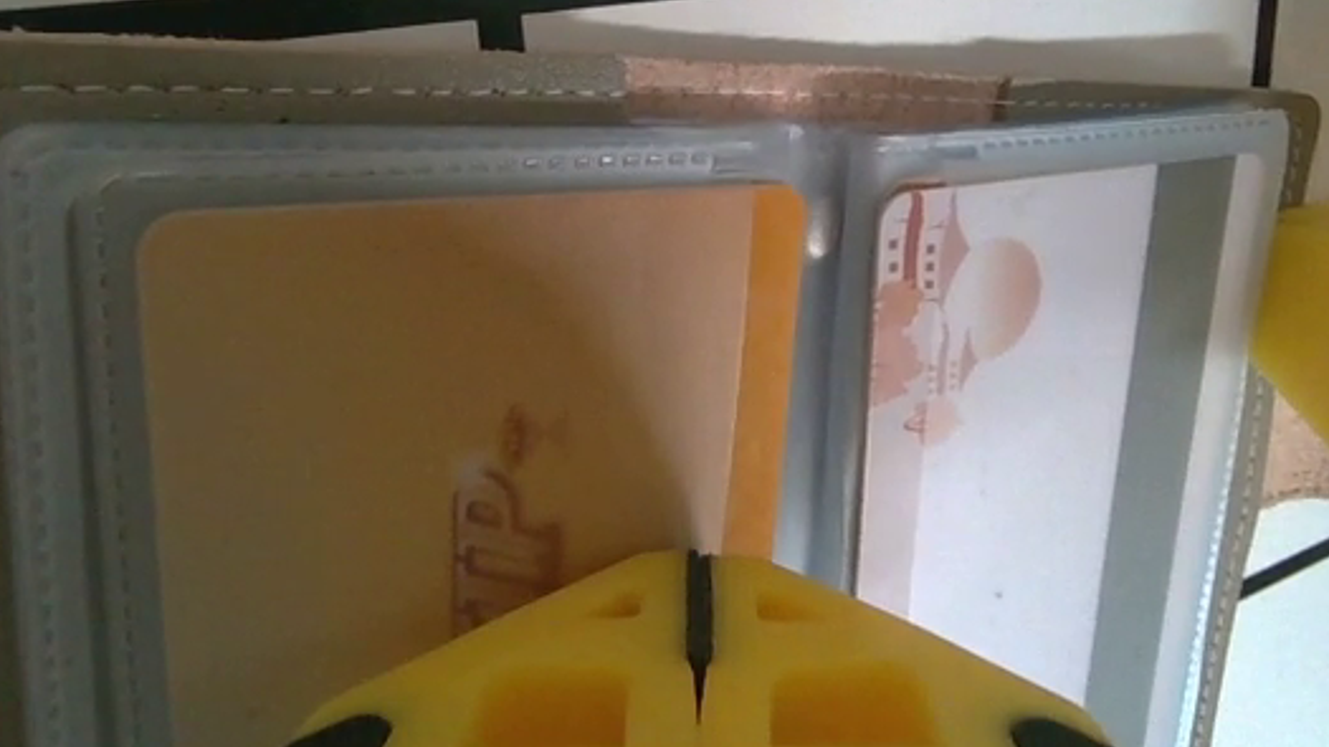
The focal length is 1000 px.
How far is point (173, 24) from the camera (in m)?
0.074
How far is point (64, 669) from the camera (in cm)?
7.0
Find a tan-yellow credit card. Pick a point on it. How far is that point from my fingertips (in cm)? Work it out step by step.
Where the fingertips would meet: at (701, 606), depth ~ 9.4 cm
Tan-yellow credit card: at (429, 411), depth ~ 7.4 cm
Ahead = object depth - fingertip depth = 7.4 - 9.4 = -2.0 cm
Right of the fingertips ~ -2.0 cm
Down from the fingertips ~ -2.2 cm
Straight-line distance = sqrt(ahead**2 + right**2 + down**2) = sqrt((-2.0)**2 + (-2.0)**2 + (-2.2)**2) = 3.6 cm
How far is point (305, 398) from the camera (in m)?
0.070
